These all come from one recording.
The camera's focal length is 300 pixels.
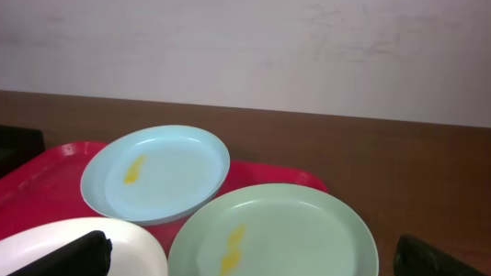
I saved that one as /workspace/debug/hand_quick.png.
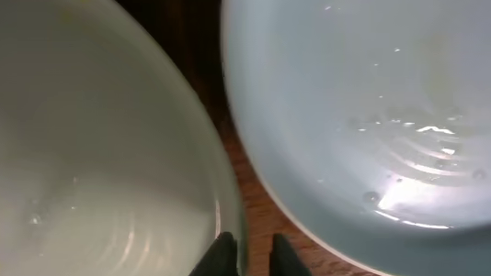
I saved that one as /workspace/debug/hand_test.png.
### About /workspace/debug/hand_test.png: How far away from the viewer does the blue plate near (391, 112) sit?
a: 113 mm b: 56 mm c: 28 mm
a

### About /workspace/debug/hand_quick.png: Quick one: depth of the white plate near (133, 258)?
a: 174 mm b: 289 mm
b

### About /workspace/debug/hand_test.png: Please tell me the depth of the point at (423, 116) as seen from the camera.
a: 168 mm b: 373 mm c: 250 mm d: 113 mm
d

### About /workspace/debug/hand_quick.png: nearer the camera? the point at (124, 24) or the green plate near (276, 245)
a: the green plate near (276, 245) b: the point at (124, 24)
a

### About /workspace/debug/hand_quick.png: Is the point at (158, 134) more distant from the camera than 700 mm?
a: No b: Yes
a

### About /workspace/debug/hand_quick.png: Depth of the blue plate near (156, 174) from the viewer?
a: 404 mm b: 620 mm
a

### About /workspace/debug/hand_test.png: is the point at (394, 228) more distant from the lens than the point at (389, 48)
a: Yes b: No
a

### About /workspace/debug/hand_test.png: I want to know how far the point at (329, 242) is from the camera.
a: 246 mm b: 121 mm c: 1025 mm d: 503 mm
b

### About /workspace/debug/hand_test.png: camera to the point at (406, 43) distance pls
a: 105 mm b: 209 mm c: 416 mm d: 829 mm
a

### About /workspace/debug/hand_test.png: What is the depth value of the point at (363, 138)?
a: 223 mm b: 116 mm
b

